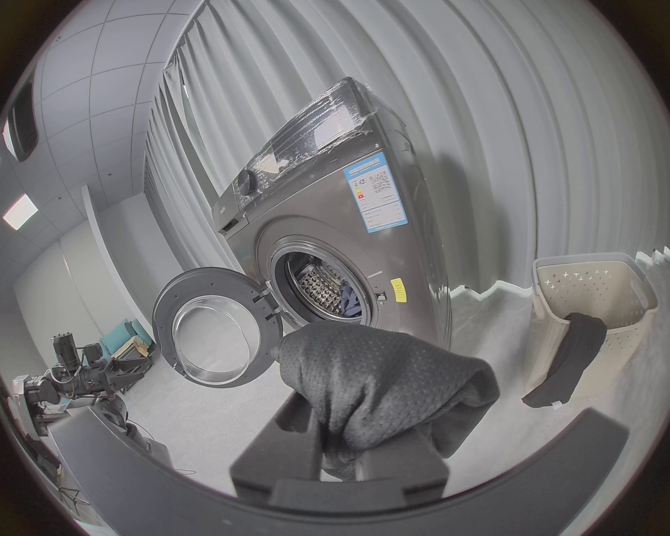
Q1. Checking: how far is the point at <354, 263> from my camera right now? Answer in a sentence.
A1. I'd estimate 36.3 centimetres.

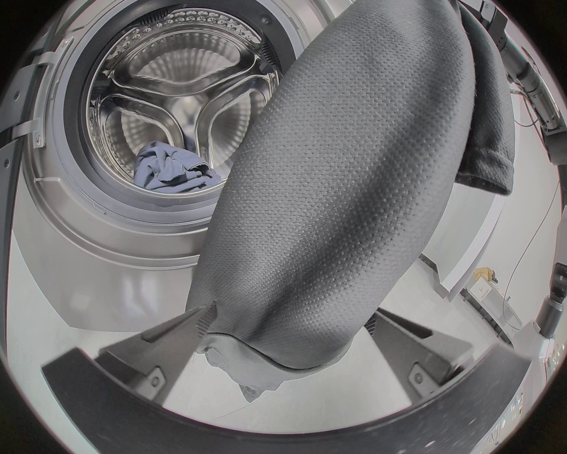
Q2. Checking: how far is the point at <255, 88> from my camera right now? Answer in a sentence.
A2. I'd estimate 35.4 centimetres.

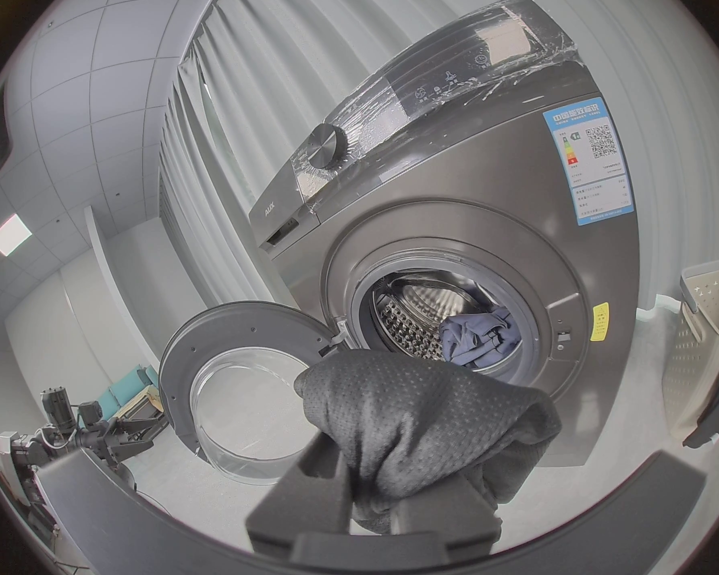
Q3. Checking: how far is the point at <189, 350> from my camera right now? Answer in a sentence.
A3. I'd estimate 32.5 centimetres.

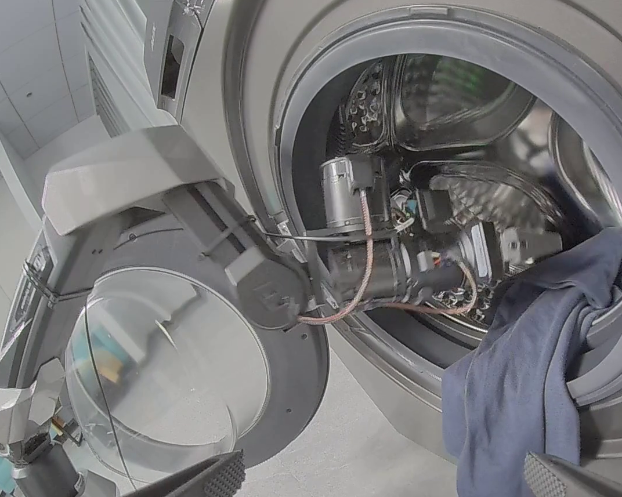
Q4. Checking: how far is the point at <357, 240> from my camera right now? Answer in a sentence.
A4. I'd estimate 21.0 centimetres.

